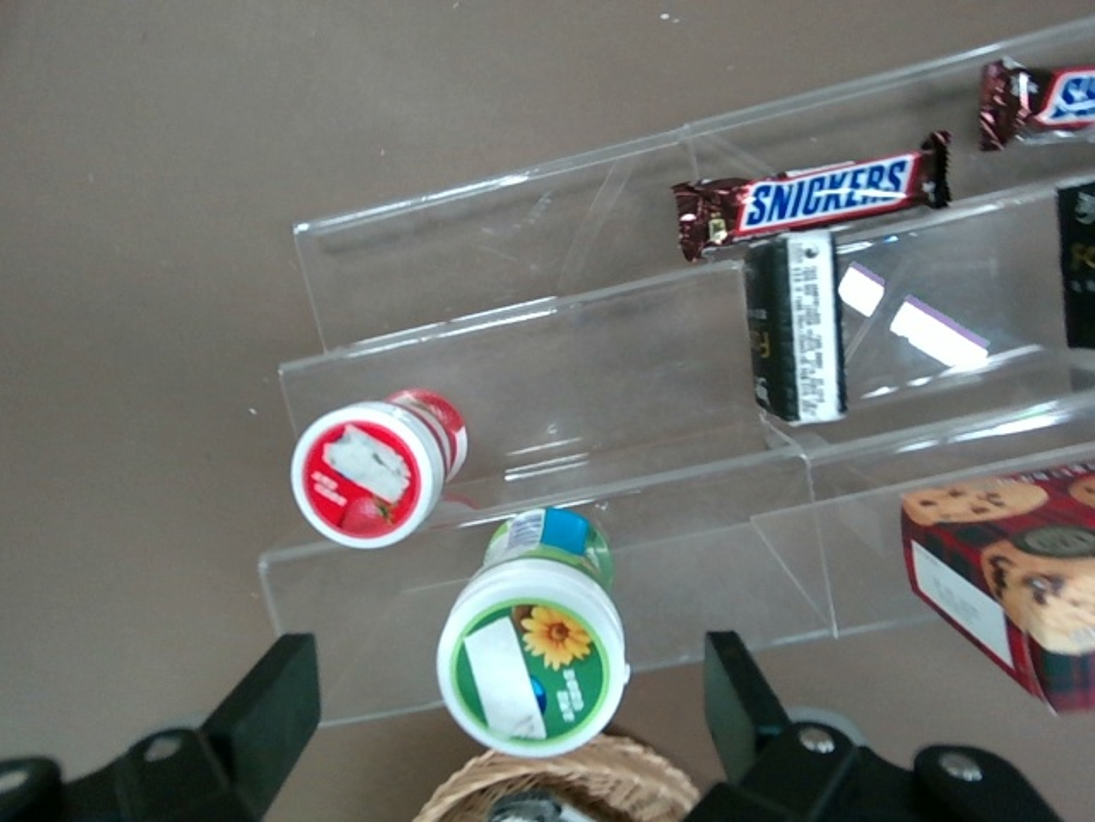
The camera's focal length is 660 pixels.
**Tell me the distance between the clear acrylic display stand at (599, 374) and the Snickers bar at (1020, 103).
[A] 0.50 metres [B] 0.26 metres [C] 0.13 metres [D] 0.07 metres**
B

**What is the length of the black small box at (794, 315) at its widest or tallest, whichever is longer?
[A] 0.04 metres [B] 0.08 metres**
B

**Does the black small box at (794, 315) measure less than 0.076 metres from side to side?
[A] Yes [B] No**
A

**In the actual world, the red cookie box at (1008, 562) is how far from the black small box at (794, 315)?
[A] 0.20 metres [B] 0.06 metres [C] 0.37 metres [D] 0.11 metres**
D

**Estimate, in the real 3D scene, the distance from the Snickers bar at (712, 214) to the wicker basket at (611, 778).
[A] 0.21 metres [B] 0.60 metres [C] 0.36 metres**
C

